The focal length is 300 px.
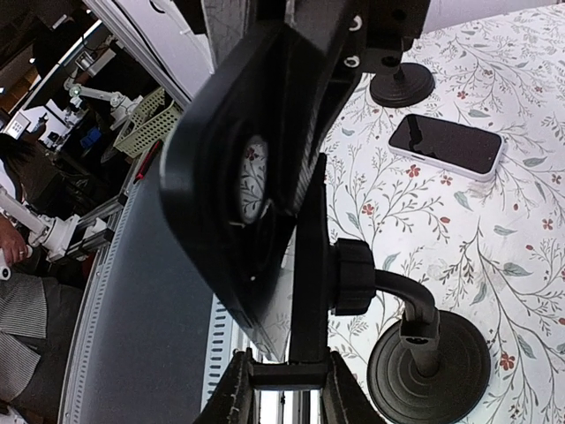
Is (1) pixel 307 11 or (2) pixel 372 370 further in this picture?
(2) pixel 372 370

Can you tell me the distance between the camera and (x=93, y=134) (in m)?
2.709

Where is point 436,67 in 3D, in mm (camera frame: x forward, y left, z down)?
(434, -263, -246)

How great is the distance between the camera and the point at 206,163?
0.138ft

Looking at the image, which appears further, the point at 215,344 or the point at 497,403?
the point at 215,344

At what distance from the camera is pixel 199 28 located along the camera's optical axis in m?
0.118

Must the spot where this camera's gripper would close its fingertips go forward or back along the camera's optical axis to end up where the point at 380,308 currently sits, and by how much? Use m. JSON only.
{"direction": "forward", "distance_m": 0.193}

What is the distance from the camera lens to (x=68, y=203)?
96.57 inches

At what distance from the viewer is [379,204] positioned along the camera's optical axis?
355 mm

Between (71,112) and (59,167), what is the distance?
0.796 meters

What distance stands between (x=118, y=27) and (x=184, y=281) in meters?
0.589

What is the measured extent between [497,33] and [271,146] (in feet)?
2.029

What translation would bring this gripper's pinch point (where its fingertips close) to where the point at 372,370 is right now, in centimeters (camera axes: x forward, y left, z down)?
(14.5, -7.8, 9.2)

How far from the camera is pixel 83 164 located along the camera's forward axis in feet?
9.338

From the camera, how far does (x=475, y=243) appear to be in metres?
0.268

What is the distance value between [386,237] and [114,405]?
0.501 metres

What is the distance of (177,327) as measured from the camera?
15.91 inches

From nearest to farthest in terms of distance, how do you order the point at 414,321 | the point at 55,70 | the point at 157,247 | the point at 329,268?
the point at 329,268
the point at 414,321
the point at 157,247
the point at 55,70

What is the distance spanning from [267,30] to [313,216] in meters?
0.060

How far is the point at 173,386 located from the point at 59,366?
0.696 m

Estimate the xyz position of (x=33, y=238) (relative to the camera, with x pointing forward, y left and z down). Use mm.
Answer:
(744, 814, 89)

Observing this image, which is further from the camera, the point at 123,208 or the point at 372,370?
the point at 123,208

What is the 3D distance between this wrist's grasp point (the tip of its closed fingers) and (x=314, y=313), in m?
0.026

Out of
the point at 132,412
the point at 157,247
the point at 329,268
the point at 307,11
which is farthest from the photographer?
the point at 157,247

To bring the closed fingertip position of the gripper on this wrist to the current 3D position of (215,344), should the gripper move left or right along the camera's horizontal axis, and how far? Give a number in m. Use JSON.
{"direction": "left", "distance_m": 0.089}

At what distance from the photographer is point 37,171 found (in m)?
2.086

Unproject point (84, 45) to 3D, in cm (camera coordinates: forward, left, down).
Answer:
(63.2, 56.4, -46.6)
